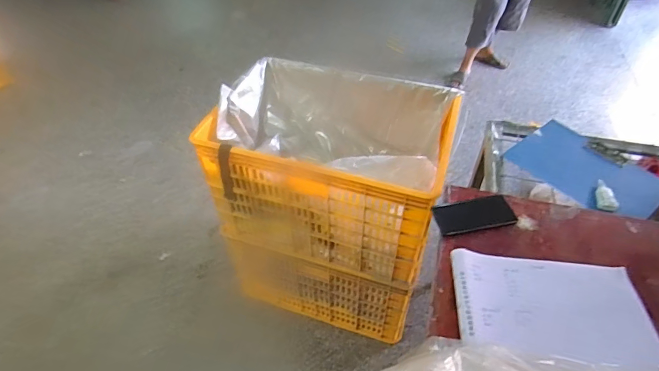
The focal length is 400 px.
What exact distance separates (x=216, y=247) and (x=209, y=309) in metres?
0.283

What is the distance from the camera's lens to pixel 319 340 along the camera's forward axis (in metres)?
1.559

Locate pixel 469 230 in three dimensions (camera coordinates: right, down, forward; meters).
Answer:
(0.285, 0.092, 0.824)

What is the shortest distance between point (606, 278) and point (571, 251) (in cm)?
7.0

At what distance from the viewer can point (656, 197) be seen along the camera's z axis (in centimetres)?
89.1

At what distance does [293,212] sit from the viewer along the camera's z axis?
117.4 cm

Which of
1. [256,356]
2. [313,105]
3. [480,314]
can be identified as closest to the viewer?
[480,314]

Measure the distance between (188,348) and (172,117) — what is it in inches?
54.05

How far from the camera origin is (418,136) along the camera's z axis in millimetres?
1350

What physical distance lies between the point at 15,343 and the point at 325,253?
4.475 feet

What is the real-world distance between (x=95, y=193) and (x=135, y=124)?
497 millimetres

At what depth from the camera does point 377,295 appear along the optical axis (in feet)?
4.401

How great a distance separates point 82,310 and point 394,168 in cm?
145.6

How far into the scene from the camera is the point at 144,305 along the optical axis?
1.720 metres

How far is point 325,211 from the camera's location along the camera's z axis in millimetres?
1116

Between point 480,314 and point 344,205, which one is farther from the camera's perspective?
point 344,205

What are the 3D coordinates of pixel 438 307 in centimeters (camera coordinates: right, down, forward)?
(19.4, 21.6, 71.6)

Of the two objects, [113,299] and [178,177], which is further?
[178,177]

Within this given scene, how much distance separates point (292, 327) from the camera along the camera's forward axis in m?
1.607

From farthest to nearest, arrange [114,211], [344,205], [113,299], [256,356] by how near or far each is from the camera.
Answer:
[114,211] > [113,299] > [256,356] > [344,205]

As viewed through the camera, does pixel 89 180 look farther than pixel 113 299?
Yes

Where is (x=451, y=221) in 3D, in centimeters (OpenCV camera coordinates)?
(24.9, 7.3, 82.3)

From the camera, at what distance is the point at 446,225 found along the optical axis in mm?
823
